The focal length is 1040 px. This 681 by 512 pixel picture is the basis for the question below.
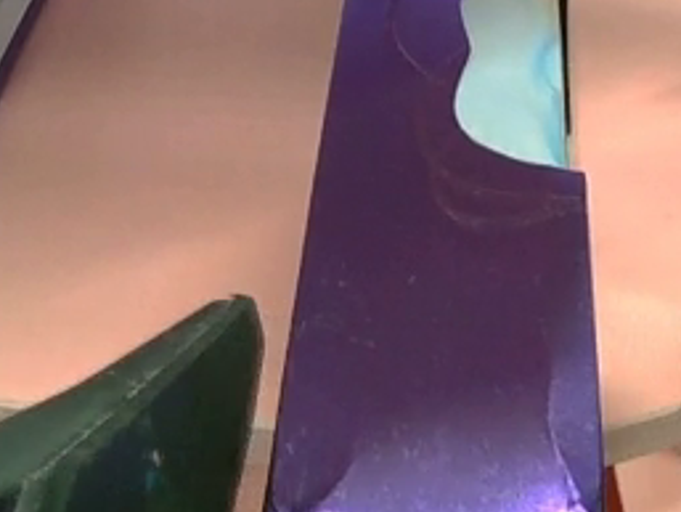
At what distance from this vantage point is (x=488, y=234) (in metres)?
0.140

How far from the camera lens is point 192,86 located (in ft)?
0.769

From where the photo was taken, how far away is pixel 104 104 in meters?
0.234

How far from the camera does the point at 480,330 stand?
131 millimetres

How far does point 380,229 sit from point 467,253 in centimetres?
1.3

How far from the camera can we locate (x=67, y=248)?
0.692ft

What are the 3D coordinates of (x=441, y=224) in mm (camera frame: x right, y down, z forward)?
(14, -4, 142)

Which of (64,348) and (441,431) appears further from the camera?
(64,348)

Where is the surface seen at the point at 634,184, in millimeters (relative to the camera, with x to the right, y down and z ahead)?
(59, -14, 201)

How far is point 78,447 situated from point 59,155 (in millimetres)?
137

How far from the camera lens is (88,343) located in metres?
0.197

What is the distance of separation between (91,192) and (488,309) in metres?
0.112

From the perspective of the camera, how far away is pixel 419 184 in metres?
0.147

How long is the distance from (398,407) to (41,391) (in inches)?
3.45

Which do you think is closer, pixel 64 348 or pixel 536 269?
pixel 536 269

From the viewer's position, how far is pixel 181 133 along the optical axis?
0.226m

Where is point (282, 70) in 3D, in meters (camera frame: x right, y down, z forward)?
(-0.012, -0.042, 0.234)

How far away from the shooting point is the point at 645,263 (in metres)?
0.189

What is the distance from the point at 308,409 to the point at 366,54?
62 mm
